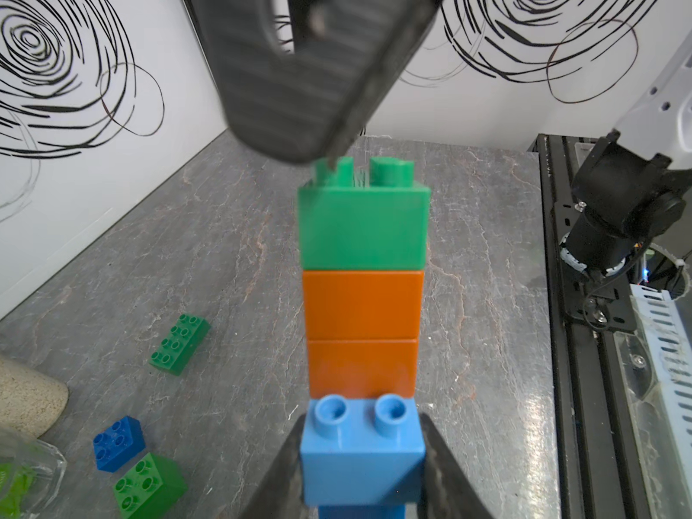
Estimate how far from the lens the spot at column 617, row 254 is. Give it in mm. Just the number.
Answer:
316
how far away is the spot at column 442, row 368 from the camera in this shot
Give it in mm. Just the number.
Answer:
308
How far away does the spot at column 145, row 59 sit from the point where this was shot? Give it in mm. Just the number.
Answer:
602
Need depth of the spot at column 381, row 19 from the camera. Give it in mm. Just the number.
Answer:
41
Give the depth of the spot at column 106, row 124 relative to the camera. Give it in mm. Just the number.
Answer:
559
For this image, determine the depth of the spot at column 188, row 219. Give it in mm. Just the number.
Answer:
534
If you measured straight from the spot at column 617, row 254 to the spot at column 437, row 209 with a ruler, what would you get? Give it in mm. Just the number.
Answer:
235
